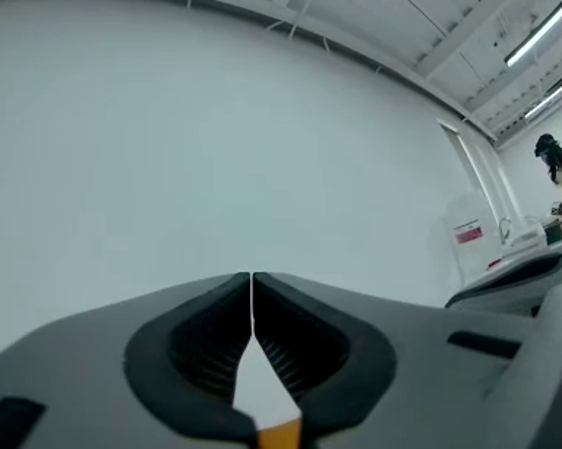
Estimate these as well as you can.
The depth of the surface at <248, 32> is 99.9 centimetres.
The vector from the surface at <309, 127> to the surface at <248, 32> has a length of 77.8 centimetres.
The estimated depth of the surface at <309, 127> from the camera is 95.5 centimetres.
Checking the surface at <234, 78> against the surface at <82, 223>, the farther from the camera turns out to be the surface at <234, 78>.
From the lens, the surface at <281, 230> is about 73.3 centimetres away.
